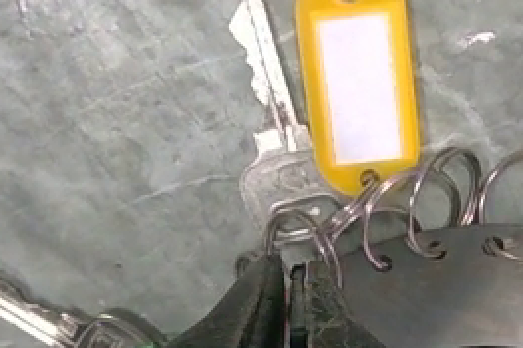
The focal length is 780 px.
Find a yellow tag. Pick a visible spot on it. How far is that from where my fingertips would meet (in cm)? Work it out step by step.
Where the fingertips would meet: pixel (302, 266), depth: about 14.9 cm
Yellow tag: pixel (350, 4), depth: about 15.6 cm
Forward = object depth - fingertip depth = 15.6 - 14.9 = 0.7 cm
Right of the fingertips: about 0.9 cm
Down from the fingertips: about -5.1 cm
Distance = sqrt(forward^2 + right^2 + down^2) = sqrt(0.7^2 + 0.9^2 + (-5.1)^2) = 5.2 cm
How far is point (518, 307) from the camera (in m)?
0.165
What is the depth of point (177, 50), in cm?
16.5
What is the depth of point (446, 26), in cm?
15.8
